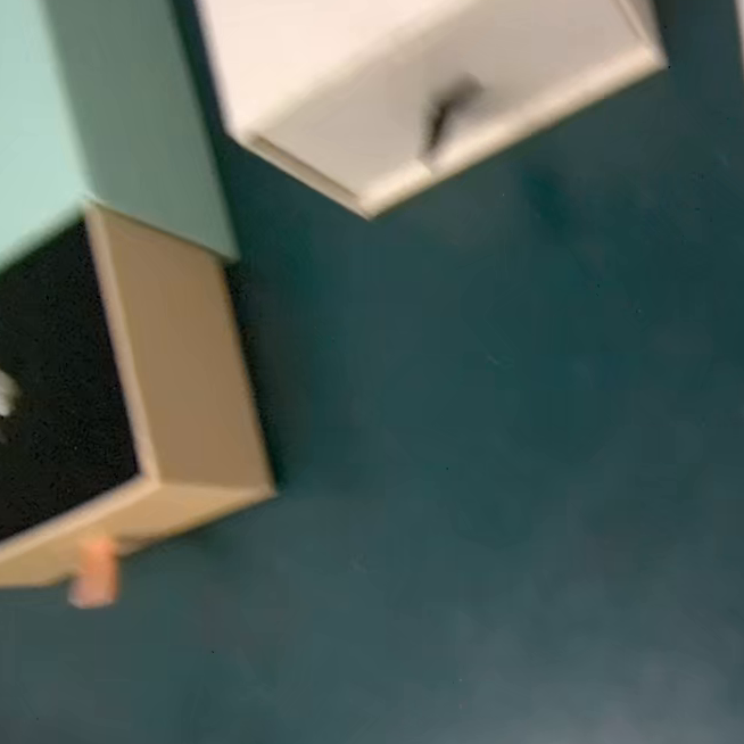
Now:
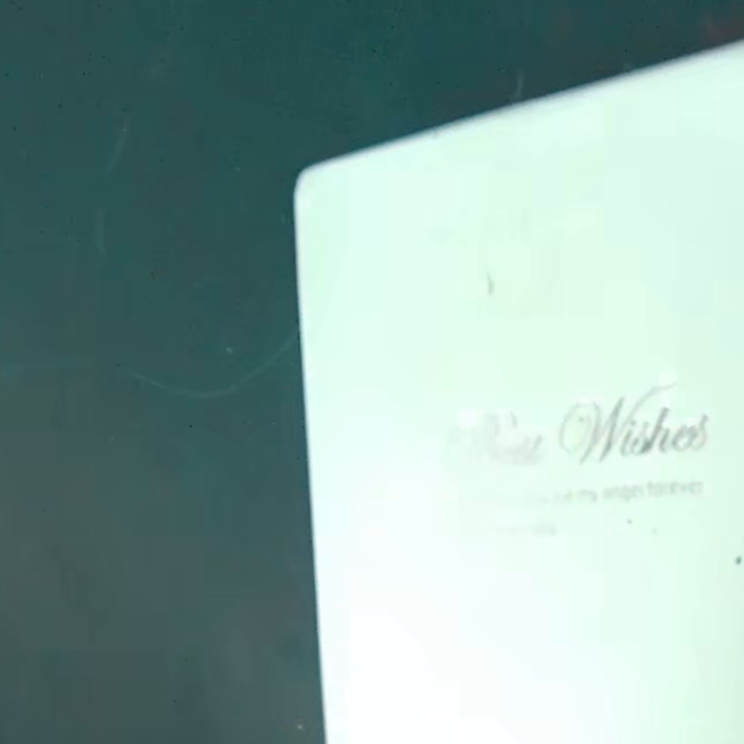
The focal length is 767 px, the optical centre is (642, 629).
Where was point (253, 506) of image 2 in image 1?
out of view
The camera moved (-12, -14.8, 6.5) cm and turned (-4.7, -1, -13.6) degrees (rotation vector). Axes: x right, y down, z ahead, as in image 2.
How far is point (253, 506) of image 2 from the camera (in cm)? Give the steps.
Same point in image 1: out of view, so can't triangulate
Depth by eye ≈ 17.7 cm
